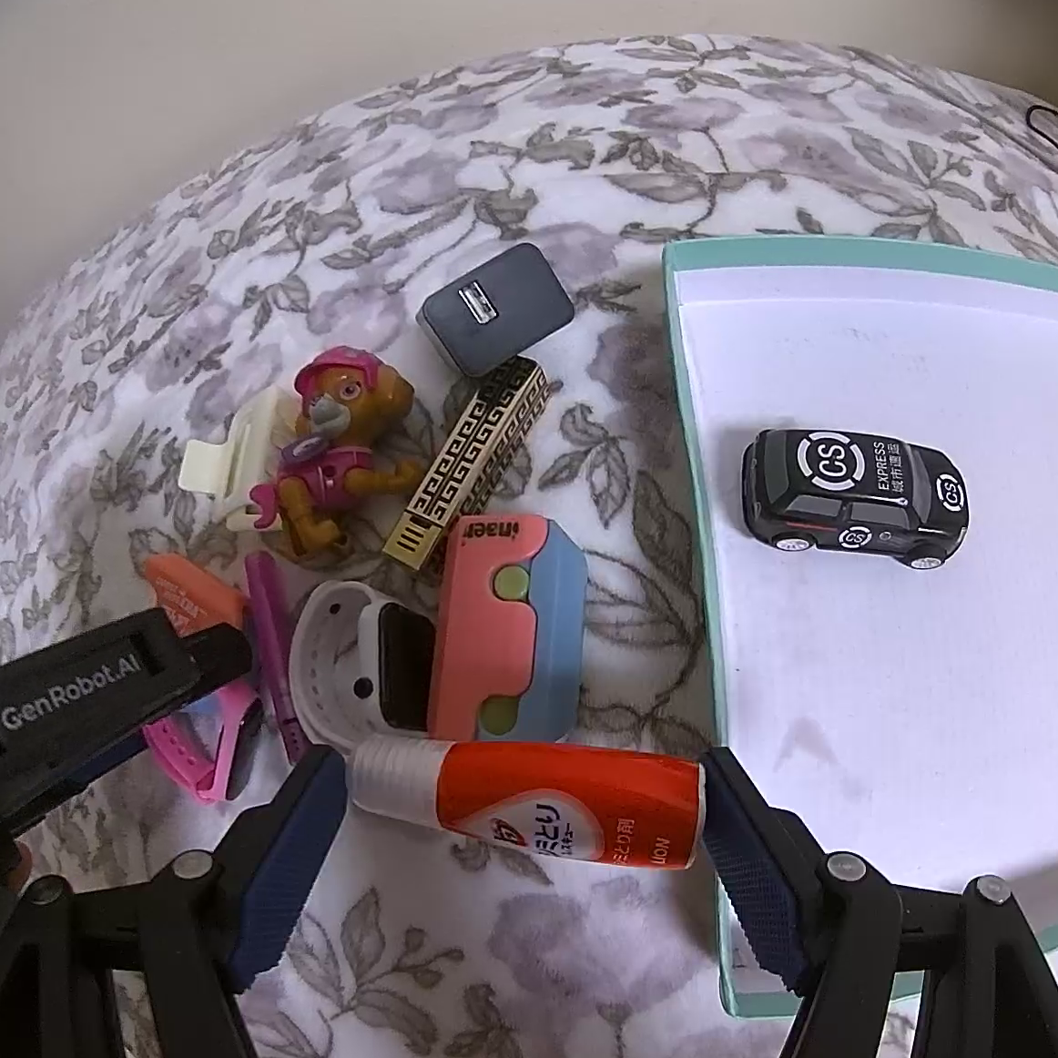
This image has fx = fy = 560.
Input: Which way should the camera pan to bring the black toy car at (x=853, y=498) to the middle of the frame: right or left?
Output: Right
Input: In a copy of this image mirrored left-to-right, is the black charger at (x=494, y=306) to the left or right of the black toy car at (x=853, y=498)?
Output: Right
